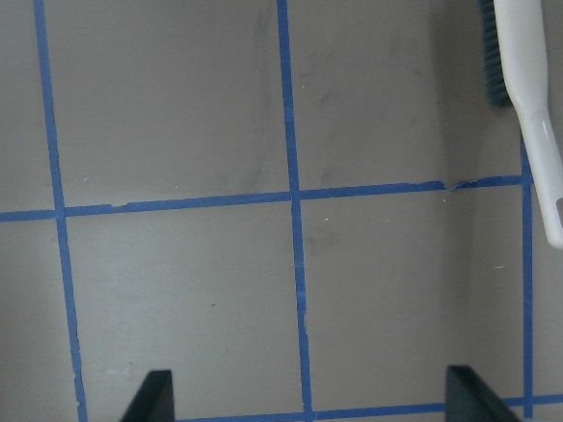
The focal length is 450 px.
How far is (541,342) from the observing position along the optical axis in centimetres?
47.6

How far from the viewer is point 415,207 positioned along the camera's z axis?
46.3cm

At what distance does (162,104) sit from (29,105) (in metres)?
0.136

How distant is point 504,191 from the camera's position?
46.1 centimetres

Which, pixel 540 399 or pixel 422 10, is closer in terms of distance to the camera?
pixel 422 10

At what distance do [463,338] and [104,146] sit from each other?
427mm

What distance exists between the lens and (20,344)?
0.477 meters

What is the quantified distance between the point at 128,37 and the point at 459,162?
358 millimetres

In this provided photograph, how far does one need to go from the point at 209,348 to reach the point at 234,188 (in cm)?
17.4

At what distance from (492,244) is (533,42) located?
0.197 metres

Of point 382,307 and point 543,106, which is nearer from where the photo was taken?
point 543,106

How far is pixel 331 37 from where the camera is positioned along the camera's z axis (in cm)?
44.6

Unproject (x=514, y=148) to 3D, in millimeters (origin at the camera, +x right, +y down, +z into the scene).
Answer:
(238, -64, 457)

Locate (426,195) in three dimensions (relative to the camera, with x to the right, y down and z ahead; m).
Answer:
(0.150, -0.016, 0.462)

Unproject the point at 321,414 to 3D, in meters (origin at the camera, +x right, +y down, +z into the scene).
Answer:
(0.044, 0.222, 0.484)

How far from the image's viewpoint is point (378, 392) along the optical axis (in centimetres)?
48.2

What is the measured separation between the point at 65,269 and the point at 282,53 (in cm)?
31.9

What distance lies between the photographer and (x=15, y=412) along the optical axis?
0.484 metres

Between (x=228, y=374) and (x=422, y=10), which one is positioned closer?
(x=422, y=10)

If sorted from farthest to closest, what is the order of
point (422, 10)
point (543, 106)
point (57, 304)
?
1. point (57, 304)
2. point (422, 10)
3. point (543, 106)

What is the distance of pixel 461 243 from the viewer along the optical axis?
1.530ft

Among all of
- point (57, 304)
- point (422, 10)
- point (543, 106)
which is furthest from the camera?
point (57, 304)

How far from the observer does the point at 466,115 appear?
0.454m
